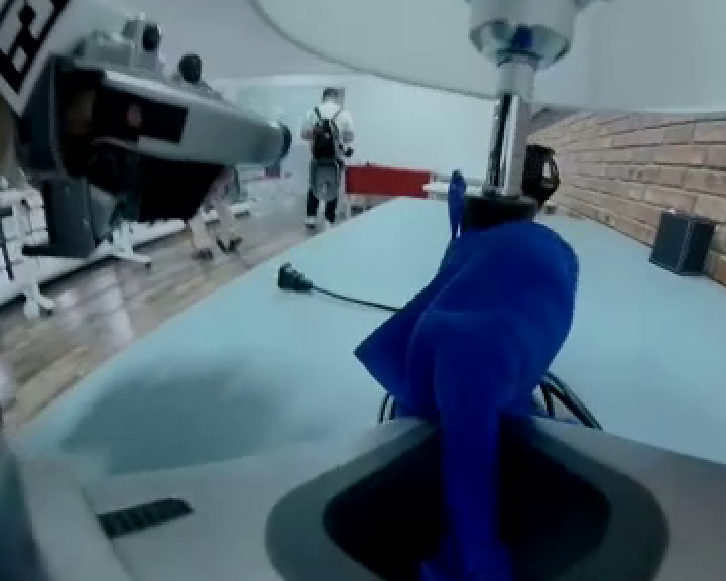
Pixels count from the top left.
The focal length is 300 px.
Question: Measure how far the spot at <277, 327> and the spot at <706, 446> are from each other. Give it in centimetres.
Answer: It's about 35.6 cm.

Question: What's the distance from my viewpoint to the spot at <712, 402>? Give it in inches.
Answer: Estimated at 5.3 in.

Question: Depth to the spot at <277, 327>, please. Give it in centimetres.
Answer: About 29.2 cm from the camera.

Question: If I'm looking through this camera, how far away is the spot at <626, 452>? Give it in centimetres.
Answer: Its depth is about 5.6 cm.

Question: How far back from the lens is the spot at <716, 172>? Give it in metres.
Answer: Somewhere near 0.327 m.

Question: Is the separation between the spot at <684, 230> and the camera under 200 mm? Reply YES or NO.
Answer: NO

